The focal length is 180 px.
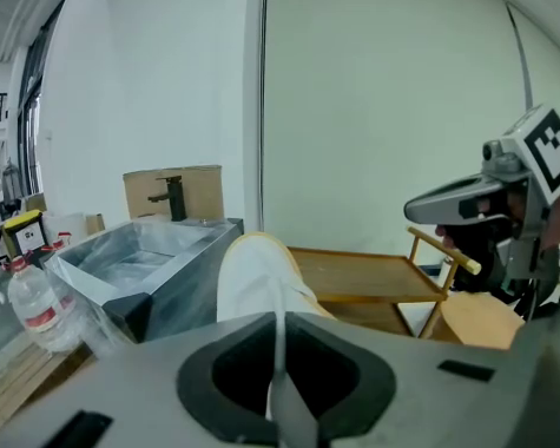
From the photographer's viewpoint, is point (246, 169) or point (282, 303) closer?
point (282, 303)

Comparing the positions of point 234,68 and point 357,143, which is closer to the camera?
point 234,68

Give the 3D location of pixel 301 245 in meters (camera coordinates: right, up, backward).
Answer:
(0.109, -0.112, -0.901)

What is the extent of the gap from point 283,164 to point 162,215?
0.617 meters

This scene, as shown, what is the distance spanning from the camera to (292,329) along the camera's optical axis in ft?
0.317

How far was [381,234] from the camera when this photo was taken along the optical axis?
2.743ft

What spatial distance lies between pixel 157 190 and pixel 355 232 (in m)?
0.990

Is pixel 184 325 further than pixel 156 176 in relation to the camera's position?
No

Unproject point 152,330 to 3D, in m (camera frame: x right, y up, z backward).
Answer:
(-0.229, -0.195, -0.251)

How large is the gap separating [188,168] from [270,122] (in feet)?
1.379

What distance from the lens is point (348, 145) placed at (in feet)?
2.408

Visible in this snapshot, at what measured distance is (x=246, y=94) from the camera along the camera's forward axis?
23.41 inches

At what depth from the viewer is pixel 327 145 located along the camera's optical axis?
74.7cm

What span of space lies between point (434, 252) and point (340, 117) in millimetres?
908

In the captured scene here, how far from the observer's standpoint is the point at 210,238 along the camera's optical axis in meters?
0.497

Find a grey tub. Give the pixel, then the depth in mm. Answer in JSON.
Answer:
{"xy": [152, 261], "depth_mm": 595}

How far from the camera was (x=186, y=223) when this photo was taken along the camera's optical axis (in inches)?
24.67

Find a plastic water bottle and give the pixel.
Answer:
[33,304]

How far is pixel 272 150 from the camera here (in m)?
0.780
